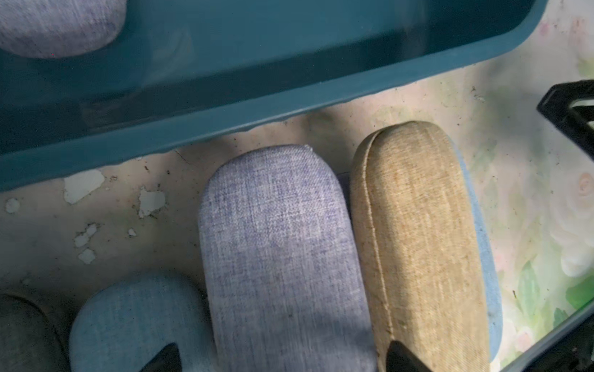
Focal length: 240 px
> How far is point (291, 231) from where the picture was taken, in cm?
I'd estimate 8.9 cm.
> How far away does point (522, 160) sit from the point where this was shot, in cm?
23.0 cm or so.
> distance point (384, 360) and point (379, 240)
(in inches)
Approximately 1.7 in.
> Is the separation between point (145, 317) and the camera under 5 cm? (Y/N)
N.
